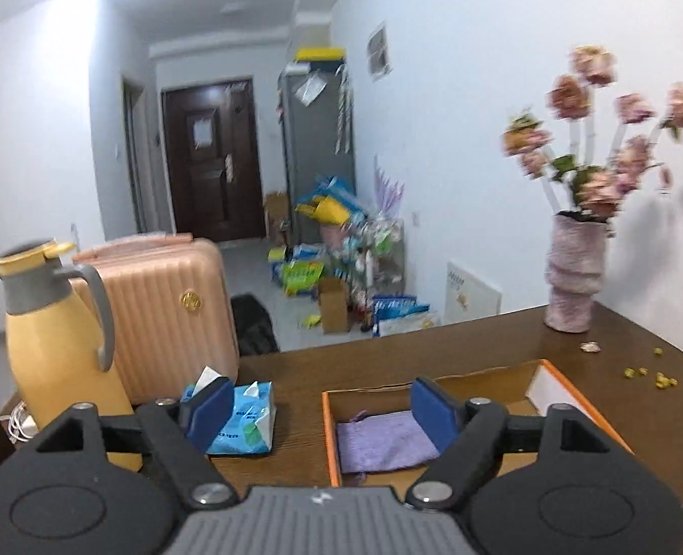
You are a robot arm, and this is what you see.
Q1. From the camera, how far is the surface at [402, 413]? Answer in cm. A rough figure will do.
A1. 46 centimetres

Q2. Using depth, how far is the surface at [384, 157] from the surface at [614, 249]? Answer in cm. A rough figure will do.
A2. 179 centimetres

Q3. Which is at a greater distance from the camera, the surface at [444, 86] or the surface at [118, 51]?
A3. The surface at [118, 51]

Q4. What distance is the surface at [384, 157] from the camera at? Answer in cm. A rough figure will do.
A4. 235 centimetres

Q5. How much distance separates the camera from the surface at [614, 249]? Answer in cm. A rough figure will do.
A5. 76 centimetres

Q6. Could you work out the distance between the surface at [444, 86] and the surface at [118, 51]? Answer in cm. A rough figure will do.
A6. 288 centimetres

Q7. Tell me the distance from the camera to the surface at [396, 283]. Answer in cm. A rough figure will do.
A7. 231 centimetres

